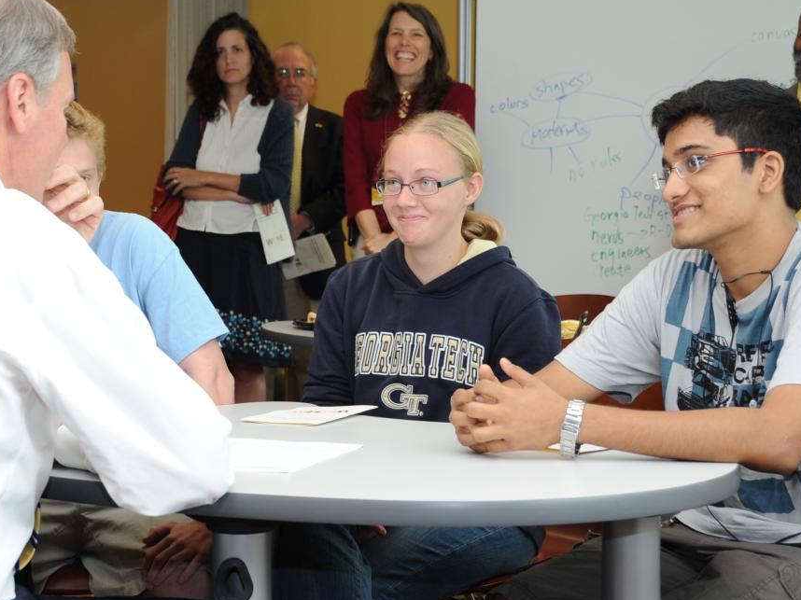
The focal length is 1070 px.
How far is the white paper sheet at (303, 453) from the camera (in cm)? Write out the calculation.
Edge pixels: (231, 443), (360, 447)
Actual span ≈ 18.0 cm
Apparent span = √((360 - 231)² + (447 - 443)²) = 129 px
Depth = focal length · actual span / apparent span = 1070 · 18.0 / 129 = 149.3 cm
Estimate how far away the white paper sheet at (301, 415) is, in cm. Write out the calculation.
Edge pixels: (241, 420), (376, 408)
Actual span ≈ 24.0 cm
Apparent span = √((376 - 241)² + (420 - 408)²) = 136 px
Depth = focal length · actual span / apparent span = 1070 · 24.0 / 136 = 188.8 cm
